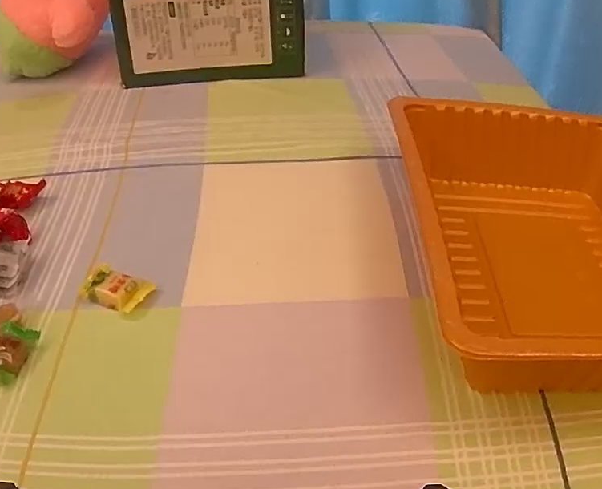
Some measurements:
Along the camera's viewing axis, the surface at (564, 89) is 95.3 cm out.
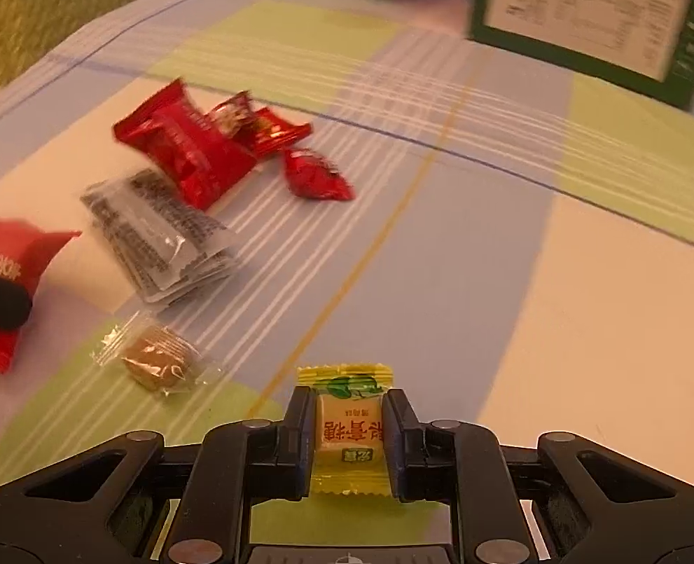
Along the camera's viewing axis, the surface at (400, 359) is 19.9 cm out.
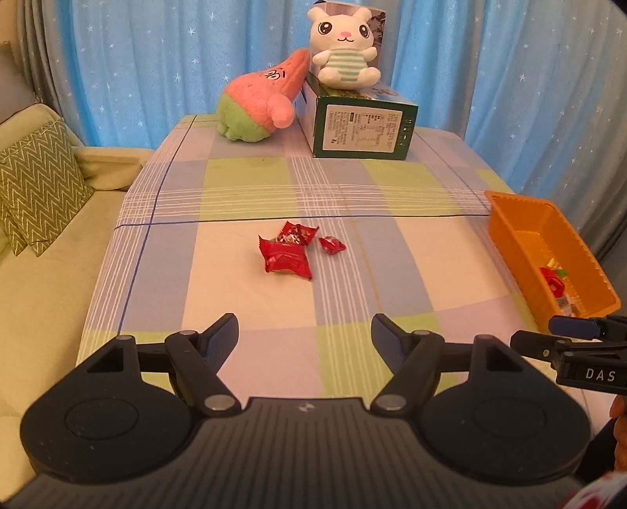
Along the camera's viewing axis, the surface at (407, 278) is 36.9 cm out.
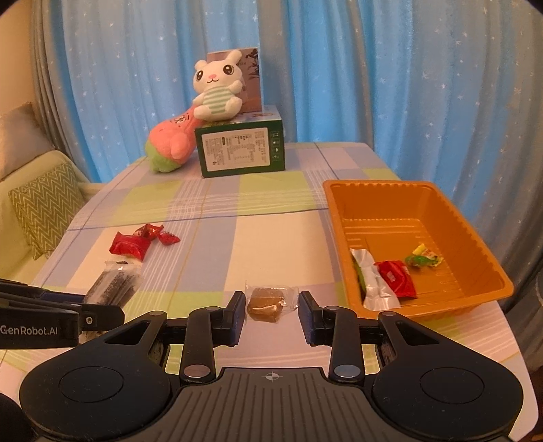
Along the camera's viewing axis, the surface at (79, 188) is 115.2 cm out.
